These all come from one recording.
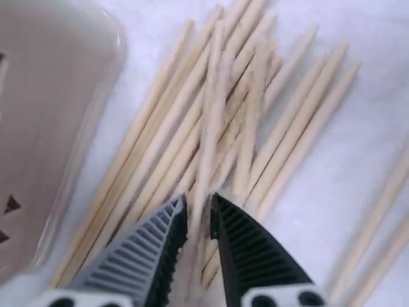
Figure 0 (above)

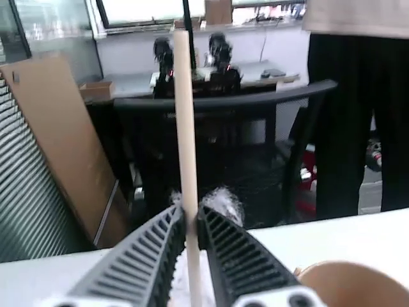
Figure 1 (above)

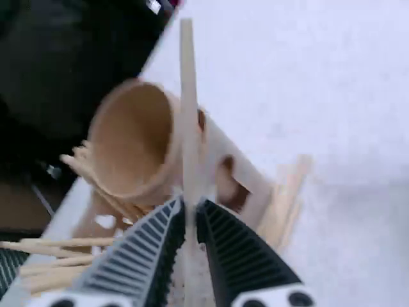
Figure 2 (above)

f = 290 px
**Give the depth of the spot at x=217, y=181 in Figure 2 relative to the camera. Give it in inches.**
8.7

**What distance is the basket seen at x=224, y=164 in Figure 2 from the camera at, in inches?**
8.6

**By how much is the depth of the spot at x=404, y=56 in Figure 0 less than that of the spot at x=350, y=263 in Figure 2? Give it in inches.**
5.9

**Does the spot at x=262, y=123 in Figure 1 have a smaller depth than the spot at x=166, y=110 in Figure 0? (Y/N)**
N.

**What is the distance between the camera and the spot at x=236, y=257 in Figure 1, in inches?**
3.6

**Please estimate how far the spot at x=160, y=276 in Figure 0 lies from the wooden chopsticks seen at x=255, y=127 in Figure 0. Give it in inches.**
2.9

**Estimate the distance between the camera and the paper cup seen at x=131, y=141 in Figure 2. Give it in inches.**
8.5

